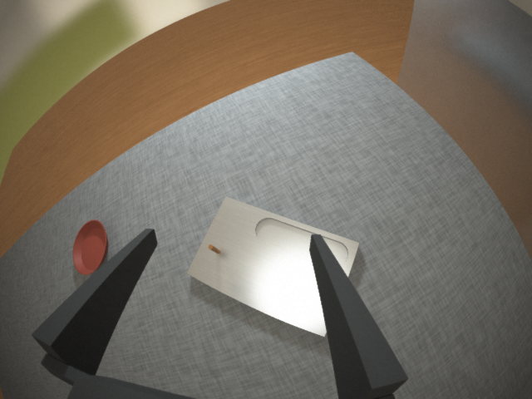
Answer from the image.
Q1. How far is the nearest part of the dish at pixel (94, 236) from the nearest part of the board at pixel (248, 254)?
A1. Approx. 138 millimeters.

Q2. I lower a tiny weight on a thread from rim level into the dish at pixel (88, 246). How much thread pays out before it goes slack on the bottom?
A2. Approx. 12 millimeters.

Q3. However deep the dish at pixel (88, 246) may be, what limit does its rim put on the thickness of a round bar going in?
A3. Approx. 83 millimeters.

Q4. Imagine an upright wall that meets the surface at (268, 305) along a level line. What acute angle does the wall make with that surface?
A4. Approx. 90°.

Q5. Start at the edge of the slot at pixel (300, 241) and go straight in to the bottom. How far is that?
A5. Approx. 4 millimeters.

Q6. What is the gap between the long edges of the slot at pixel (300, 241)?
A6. Approx. 27 millimeters.

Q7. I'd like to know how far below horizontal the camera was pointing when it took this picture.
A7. Approx. 63°.

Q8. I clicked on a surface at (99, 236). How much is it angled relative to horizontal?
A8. Approx. 0°.

